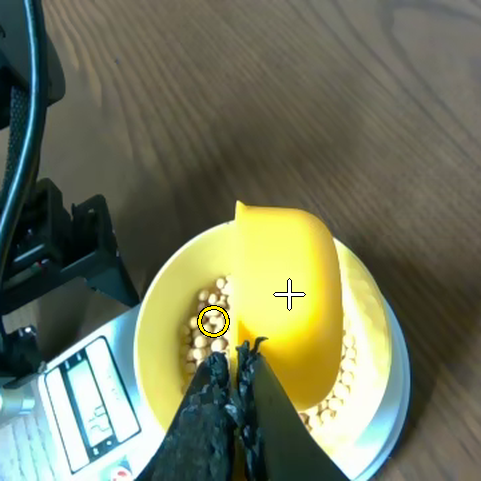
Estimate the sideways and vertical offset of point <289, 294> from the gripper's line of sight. right by 1.7 cm; up by 1.4 cm
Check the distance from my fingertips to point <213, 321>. 14.8 cm
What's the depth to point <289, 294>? 10.7 cm
